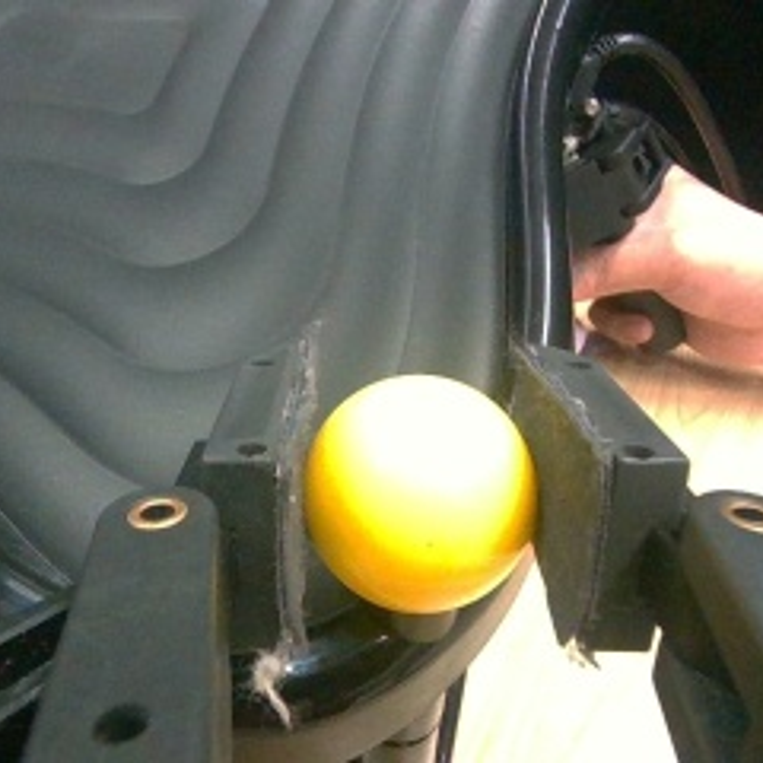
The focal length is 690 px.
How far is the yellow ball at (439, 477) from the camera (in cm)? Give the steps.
True size: about 3.3 cm
Edge pixels: (337, 579), (504, 413)
Apparent size = sqrt((504 - 337)^2 + (579 - 413)^2) = 235 px
Distance from the camera = focal length * true size / apparent size = 690 * 3.3 / 235 = 9.7 cm
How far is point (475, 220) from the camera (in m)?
0.173
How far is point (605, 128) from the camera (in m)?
0.265
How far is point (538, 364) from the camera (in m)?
0.103
